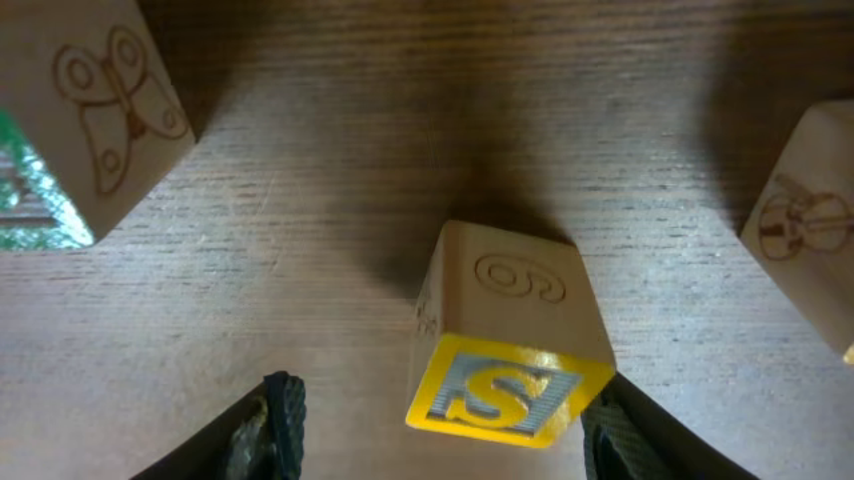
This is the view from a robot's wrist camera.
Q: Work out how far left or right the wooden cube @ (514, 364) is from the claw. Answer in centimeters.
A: Right by 1.6 cm
